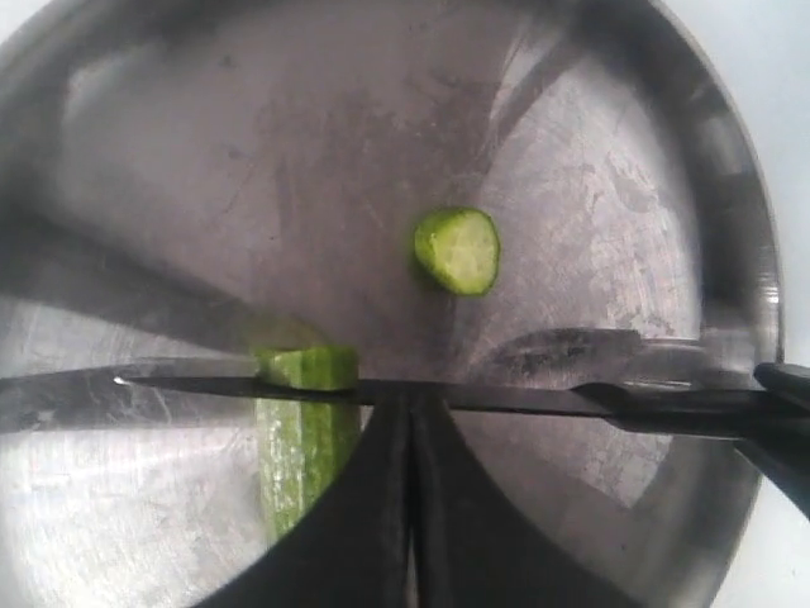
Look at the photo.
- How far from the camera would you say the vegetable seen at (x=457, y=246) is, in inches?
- 6.2 inches
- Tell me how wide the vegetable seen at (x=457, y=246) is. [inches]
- 0.9 inches
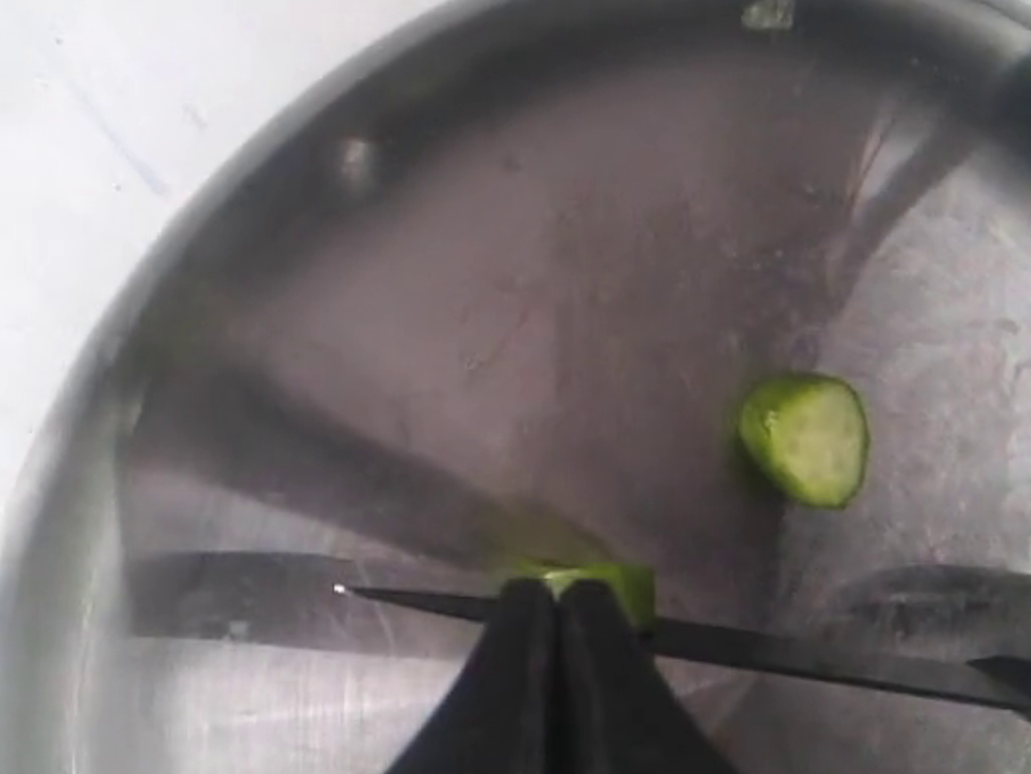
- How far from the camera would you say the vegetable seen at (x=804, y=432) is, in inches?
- 6.8 inches
